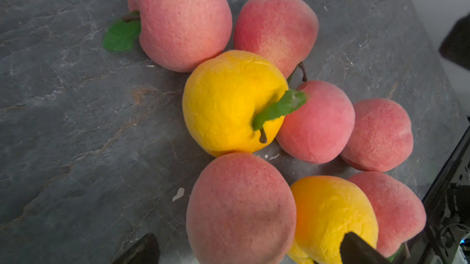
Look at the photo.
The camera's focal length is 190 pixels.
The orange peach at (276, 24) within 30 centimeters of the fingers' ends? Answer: yes
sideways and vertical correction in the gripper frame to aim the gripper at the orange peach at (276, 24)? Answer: 2.1 centimeters right / 9.1 centimeters up
